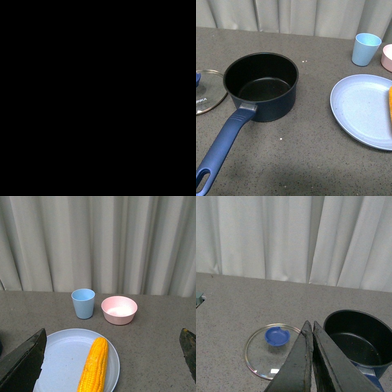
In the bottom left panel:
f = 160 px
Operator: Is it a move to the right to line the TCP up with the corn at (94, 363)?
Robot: no
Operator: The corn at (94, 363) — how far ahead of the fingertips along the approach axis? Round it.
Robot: 0.15 m
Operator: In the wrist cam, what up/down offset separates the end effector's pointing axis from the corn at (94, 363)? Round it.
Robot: 0.23 m down
